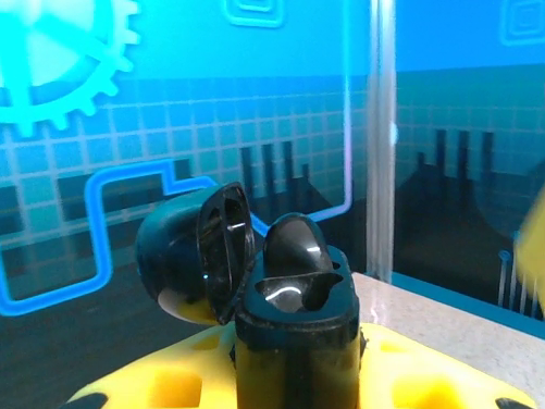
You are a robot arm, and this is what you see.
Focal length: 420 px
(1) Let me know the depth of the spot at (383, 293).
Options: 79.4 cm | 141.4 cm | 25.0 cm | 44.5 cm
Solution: 79.4 cm
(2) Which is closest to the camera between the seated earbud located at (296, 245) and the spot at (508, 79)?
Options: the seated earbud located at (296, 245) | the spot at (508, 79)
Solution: the seated earbud located at (296, 245)
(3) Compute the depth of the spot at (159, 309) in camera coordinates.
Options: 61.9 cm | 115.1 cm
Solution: 61.9 cm
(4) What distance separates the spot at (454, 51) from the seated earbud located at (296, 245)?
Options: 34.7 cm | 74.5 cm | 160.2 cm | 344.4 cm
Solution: 74.5 cm
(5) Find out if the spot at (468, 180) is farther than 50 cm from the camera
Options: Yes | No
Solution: Yes
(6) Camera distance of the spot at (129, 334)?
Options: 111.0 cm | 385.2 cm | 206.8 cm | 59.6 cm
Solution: 59.6 cm
